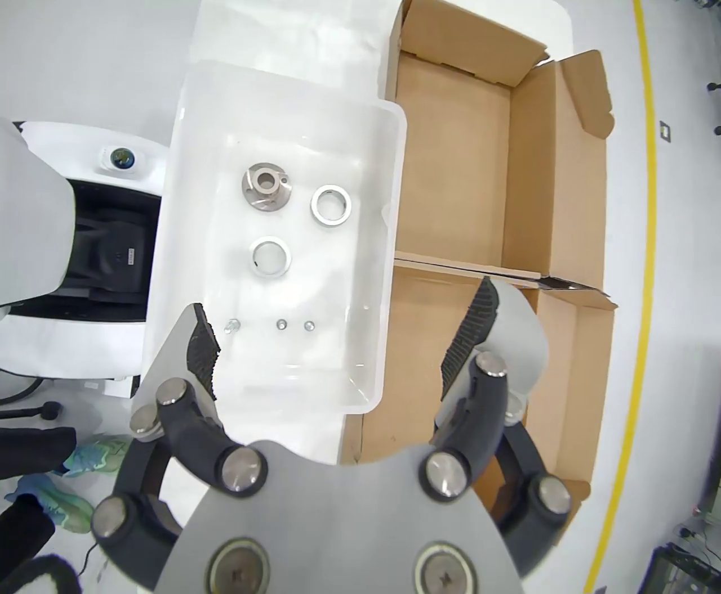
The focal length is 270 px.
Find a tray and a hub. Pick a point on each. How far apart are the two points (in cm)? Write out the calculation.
Tray: pixel (395, 140), depth ≈ 26.5 cm
Hub: pixel (266, 187), depth ≈ 31.0 cm
Gap in the image plane ≈ 14.4 cm
Depth gap = 31.0 - 26.5 = 4.5 cm
Straight-line distance = √(gap in the image plane² + depth gap²) = √(14.4² + 4.5²) = 15.1 cm
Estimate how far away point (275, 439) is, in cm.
32.6
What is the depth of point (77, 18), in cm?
81.9
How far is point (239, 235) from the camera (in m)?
0.316
